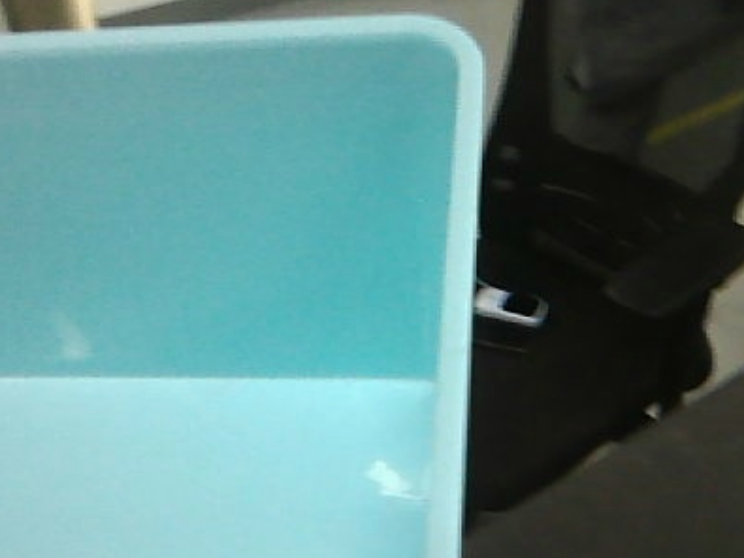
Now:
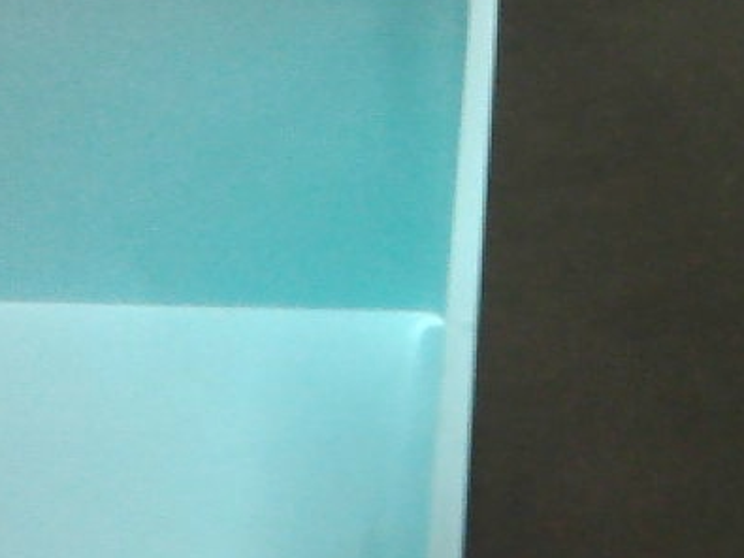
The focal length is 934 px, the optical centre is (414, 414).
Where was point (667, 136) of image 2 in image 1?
[649, 428]
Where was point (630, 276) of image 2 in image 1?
[608, 557]
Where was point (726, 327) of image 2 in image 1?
out of view
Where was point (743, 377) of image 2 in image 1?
out of view
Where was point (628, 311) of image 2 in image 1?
out of view
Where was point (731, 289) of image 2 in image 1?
out of view
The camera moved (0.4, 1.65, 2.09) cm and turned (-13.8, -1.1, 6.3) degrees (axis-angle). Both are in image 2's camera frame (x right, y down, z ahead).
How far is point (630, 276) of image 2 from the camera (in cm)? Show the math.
In image 1: (608, 557)
Lens distortion: small
With the camera's turn undone = (608, 557) rotated by (13.8, 1.1, -6.3) degrees = (628, 308)
Parallax in y = 308 - 276 = 32 px
Pixels from centre = 308 - 414 = -106 px
Depth = (focal length × move down - pixels from centre × move ahead) / parallax = (934 × 1.65 - (-106) × 2.09) / 32 = (1541.1 - (-221.54)) / 32 = 1762.64 / 32 = 55.1 cm
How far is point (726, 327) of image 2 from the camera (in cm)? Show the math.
In image 1: out of view, so can't triangulate
Depth by eye ≈ 52.1 cm
